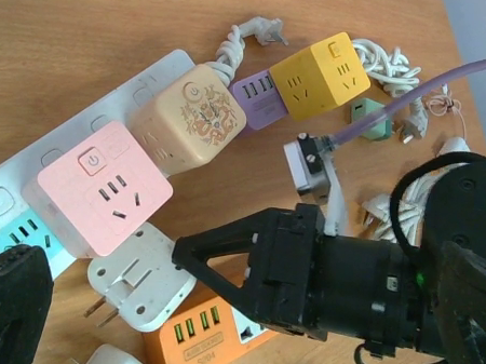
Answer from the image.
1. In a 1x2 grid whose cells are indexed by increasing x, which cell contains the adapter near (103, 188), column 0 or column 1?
column 0
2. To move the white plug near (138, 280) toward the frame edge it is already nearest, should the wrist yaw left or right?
right
